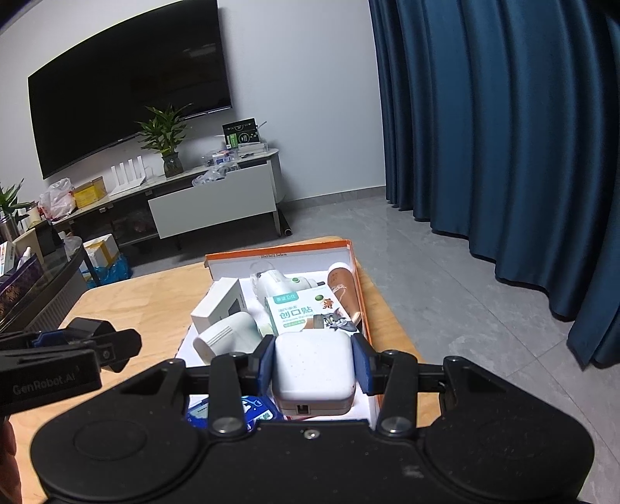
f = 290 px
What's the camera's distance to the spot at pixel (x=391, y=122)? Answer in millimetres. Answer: 1469 millimeters
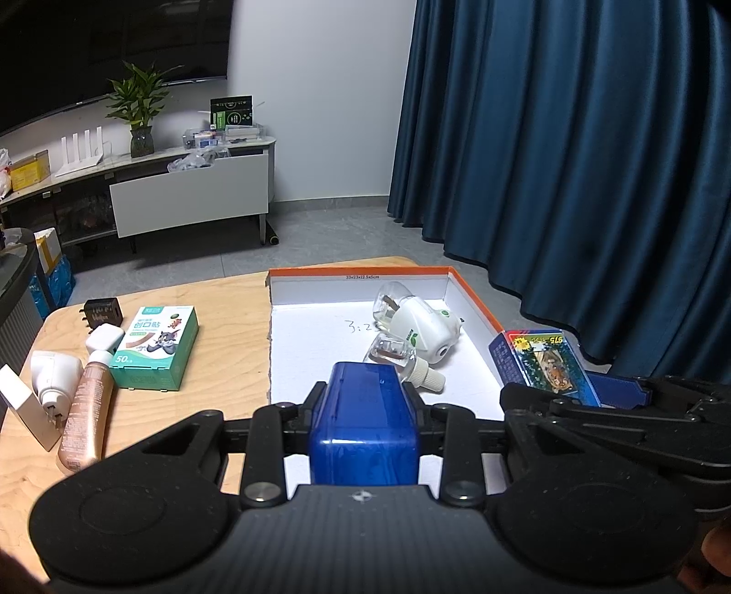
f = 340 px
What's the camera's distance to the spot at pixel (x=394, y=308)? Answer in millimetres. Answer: 355 millimeters
